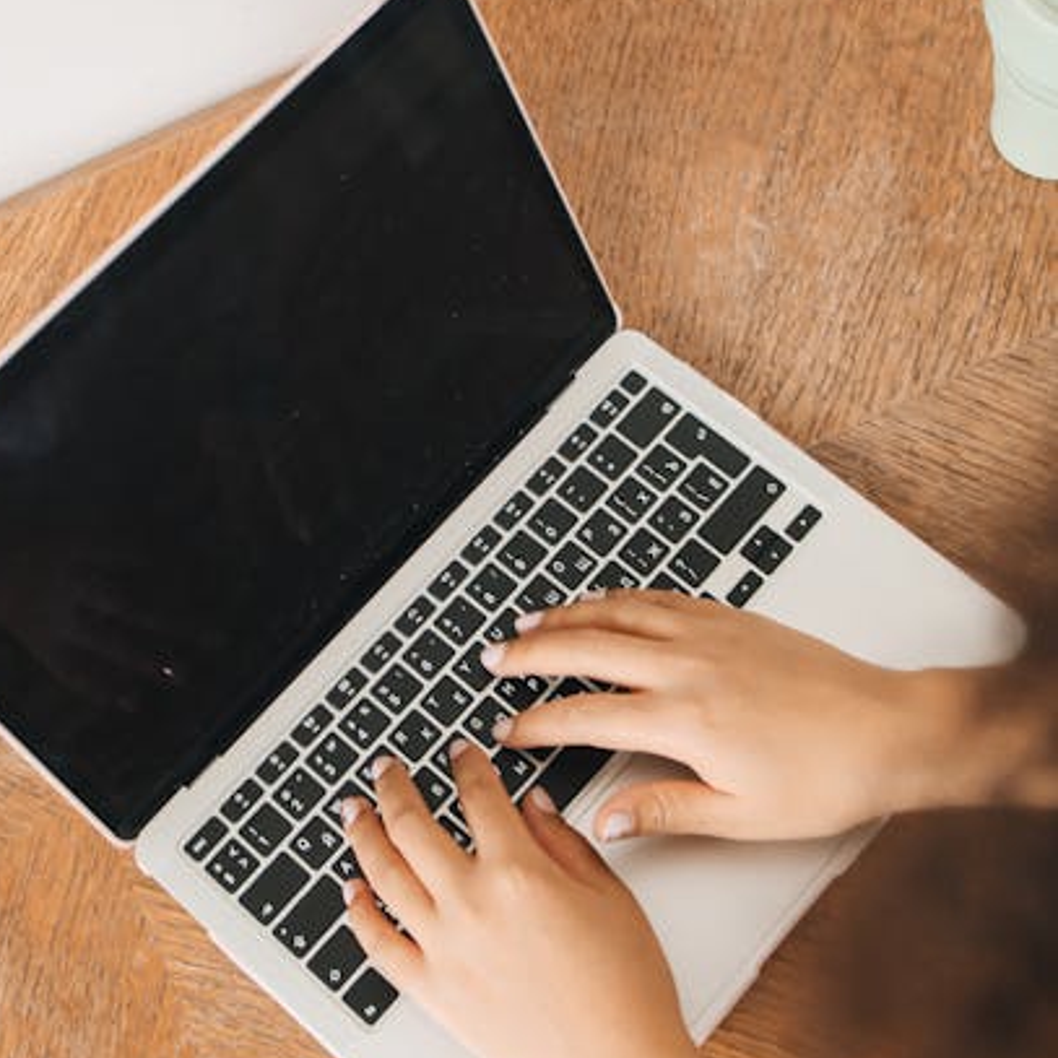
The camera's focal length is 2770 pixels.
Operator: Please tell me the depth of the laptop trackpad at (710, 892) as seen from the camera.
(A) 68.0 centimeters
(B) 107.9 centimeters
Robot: (B) 107.9 centimeters
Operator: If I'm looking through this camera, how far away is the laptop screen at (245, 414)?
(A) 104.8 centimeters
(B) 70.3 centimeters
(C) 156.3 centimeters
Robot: (A) 104.8 centimeters
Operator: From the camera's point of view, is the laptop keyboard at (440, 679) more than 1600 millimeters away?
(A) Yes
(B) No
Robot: (B) No
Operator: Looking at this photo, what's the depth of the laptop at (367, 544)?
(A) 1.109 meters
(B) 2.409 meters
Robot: (A) 1.109 meters
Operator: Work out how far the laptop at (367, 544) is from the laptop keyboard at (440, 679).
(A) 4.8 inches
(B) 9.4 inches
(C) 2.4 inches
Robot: (C) 2.4 inches
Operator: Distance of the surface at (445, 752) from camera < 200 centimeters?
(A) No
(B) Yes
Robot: (B) Yes
